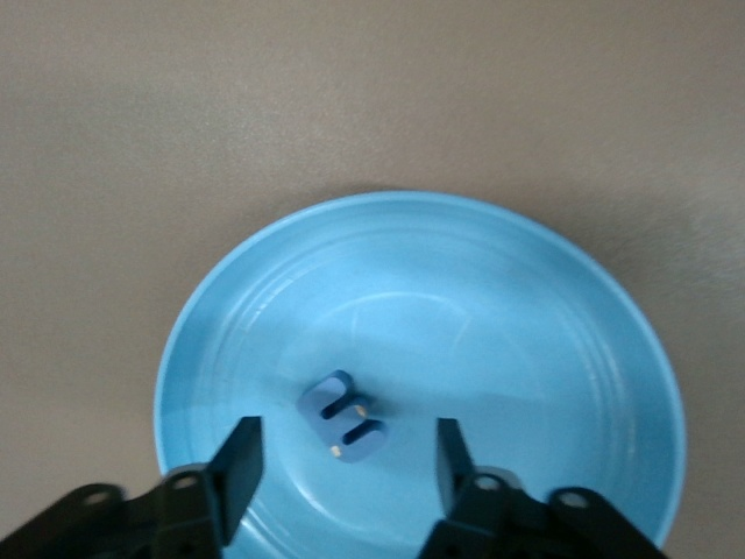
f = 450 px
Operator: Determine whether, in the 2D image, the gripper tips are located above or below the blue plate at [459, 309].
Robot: below
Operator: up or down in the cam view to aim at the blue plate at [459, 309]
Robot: up
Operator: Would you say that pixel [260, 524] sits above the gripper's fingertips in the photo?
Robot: no
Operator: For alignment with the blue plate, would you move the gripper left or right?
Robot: right
